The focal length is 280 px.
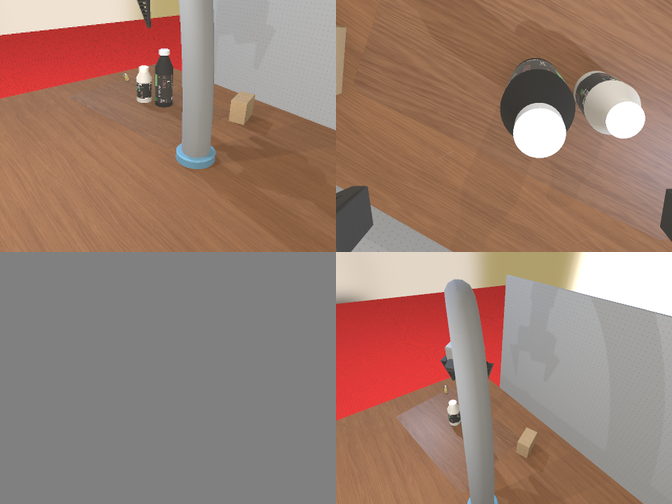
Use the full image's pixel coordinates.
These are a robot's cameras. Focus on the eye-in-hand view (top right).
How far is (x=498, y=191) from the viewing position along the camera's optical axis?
0.370 metres

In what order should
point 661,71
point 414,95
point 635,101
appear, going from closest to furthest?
point 635,101 → point 661,71 → point 414,95

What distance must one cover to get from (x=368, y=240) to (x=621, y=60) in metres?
0.588

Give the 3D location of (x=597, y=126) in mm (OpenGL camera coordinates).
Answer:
(83, -1, -243)

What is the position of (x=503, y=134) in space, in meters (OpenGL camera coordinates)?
(0.000, -0.011, -0.344)

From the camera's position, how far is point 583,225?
0.375 metres

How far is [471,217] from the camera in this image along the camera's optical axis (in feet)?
1.268

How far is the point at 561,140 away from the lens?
0.158 metres

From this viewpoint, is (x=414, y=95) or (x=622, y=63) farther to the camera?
(x=414, y=95)

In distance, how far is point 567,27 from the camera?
298 millimetres

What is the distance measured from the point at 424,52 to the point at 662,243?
0.397 metres

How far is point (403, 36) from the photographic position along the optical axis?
31.8cm

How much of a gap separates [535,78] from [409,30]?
0.190 meters

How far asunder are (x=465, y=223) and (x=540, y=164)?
0.137 m

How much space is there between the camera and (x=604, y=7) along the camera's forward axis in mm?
288

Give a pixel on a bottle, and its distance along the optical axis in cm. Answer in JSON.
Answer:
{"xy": [538, 119], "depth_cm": 15.5}

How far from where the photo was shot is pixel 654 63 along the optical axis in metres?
0.301

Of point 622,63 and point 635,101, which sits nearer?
point 635,101
